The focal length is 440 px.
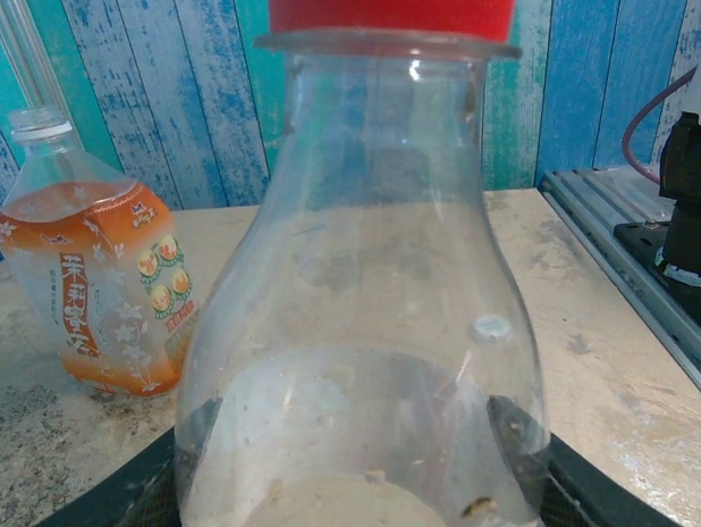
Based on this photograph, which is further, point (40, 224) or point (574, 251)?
point (574, 251)

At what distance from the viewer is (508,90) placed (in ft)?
1.978

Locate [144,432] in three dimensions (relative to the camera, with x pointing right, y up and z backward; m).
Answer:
(-0.140, -0.114, -0.298)

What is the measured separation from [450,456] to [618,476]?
230 millimetres

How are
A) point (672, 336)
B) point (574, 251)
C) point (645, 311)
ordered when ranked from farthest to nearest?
point (574, 251)
point (645, 311)
point (672, 336)

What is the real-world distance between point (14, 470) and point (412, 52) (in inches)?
13.79

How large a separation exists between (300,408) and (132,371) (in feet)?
0.899

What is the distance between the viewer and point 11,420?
0.319m

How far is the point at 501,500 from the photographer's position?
67mm

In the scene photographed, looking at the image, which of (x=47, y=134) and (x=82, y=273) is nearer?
(x=47, y=134)

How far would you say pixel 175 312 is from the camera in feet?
1.021

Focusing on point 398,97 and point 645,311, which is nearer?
point 398,97

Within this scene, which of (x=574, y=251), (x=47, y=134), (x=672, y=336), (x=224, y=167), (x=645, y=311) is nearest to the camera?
(x=47, y=134)

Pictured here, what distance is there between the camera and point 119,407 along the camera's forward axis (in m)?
0.321

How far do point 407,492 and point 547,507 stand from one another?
22mm

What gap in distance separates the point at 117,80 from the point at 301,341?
726mm

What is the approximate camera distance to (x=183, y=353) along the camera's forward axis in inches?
12.72

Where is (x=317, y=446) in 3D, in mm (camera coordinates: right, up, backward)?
(-5, -29, -69)

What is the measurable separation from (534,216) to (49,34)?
0.711 m

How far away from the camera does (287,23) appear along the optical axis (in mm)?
70

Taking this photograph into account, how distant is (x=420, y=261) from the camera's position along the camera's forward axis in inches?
3.03

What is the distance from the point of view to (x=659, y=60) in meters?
0.571

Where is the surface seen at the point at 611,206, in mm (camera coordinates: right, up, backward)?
(317, 69, -532)
